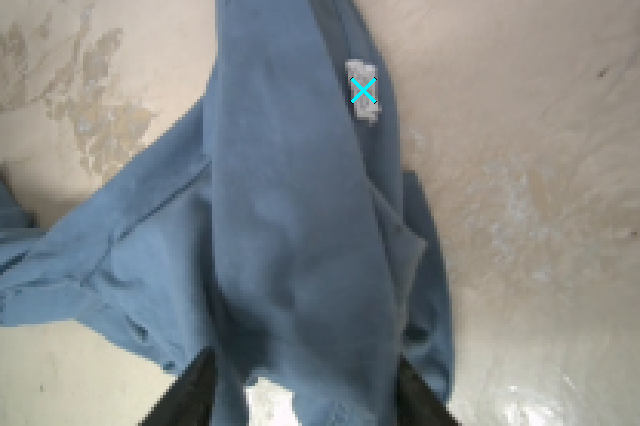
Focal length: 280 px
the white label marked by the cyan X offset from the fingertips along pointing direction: 3.2 inches
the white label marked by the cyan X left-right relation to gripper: right
